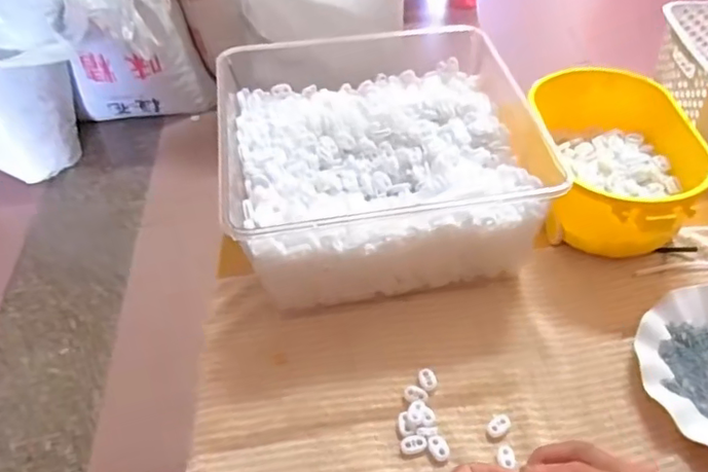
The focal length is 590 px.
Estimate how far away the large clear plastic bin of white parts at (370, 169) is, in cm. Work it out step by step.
Opposite edges: (217, 171), (566, 171)
Physical size ≈ 36.6 cm
Apparent size = 566 - 217 = 349 px
Depth = focal length · physical size / apparent size = 590 · 36.6 / 349 = 61.9 cm
